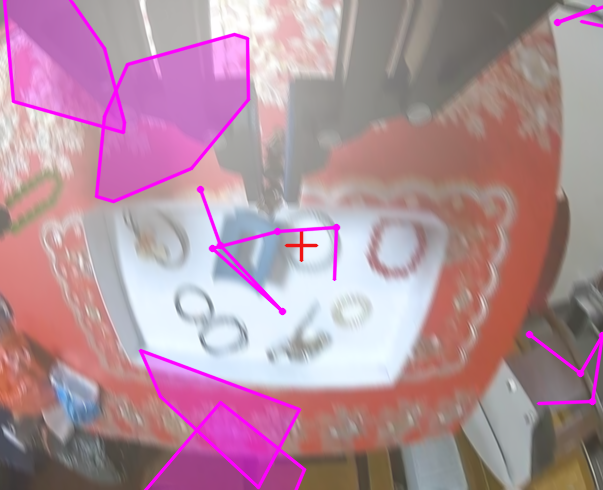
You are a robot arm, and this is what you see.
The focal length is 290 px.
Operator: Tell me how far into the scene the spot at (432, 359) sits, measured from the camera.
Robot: The depth is 34.8 cm.
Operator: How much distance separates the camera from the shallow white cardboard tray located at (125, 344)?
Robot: It's roughly 29.8 cm from the lens.
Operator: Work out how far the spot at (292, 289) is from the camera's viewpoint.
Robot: It's about 29.1 cm away.
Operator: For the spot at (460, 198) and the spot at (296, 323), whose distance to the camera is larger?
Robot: The spot at (296, 323) is deeper.
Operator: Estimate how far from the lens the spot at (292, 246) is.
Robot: It's roughly 26.9 cm from the lens.
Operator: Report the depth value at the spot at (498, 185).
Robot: I'd estimate 24.4 cm.
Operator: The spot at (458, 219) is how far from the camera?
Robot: Depth: 26.1 cm.
